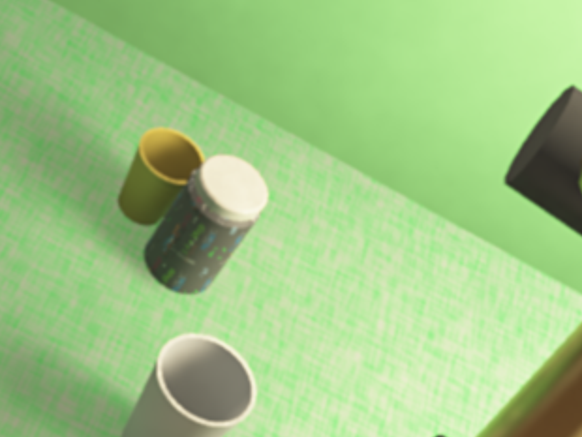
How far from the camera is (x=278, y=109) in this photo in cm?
220.0

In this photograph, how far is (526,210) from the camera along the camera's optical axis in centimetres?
221.9

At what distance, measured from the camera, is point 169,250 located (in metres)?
1.50

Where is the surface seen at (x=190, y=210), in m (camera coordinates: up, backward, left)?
(0.007, -1.463, 0.090)

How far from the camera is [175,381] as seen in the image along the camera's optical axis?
139.6 centimetres

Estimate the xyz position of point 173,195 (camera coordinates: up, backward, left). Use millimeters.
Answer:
(21, -1529, 110)

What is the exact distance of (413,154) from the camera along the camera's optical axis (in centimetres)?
219.9

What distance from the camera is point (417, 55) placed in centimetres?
209.1

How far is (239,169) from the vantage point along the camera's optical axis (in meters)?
1.48

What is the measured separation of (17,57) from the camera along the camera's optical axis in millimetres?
1632

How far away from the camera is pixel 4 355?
1.40m

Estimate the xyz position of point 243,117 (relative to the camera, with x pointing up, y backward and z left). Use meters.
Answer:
(0.108, -1.732, 0.051)
